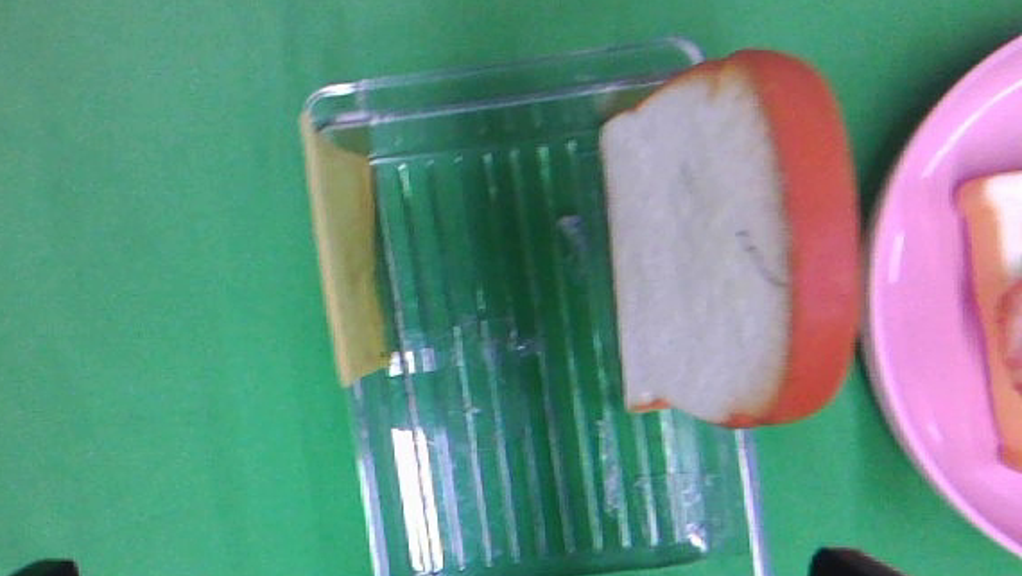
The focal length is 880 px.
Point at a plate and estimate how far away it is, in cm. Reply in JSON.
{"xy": [920, 332], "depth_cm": 33.8}
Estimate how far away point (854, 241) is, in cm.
20.9
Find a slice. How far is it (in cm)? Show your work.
Position in the image: (728, 171)
Edges: (718, 60), (753, 425)
Apparent size = √((753 - 718)² + (425 - 60)²) = 367 px
Physical size ≈ 9.7 cm
Distance from the camera = focal length × physical size / apparent size = 880 × 9.7 / 367 = 23.3 cm
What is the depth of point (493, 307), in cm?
34.5
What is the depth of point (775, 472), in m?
0.350
